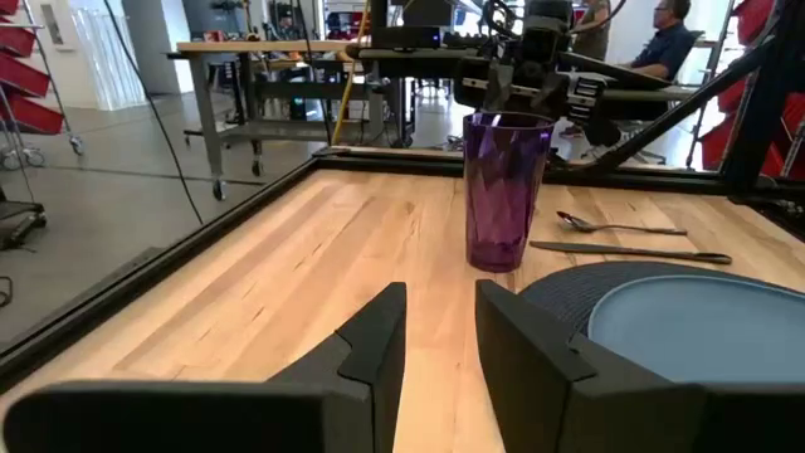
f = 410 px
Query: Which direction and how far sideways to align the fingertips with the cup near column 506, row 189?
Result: Roughly 0.09 metres right for the cup near column 506, row 189.
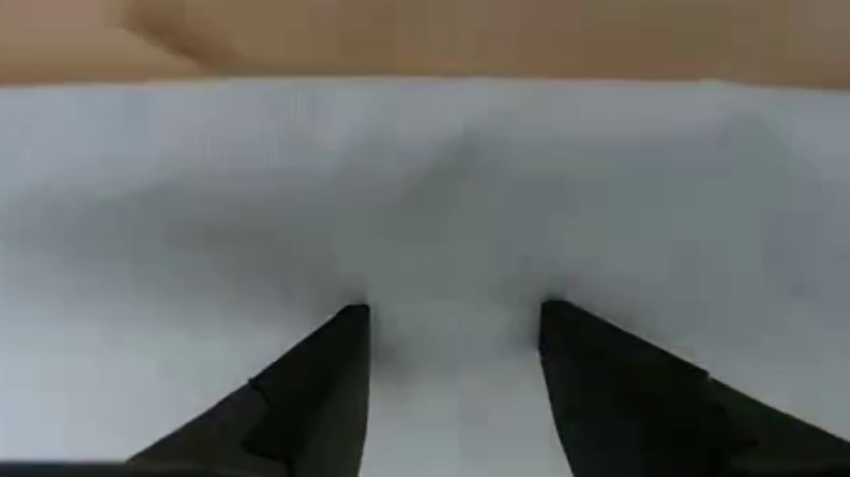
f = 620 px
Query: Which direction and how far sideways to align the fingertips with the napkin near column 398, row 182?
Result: Roughly 0.01 metres left for the napkin near column 398, row 182.
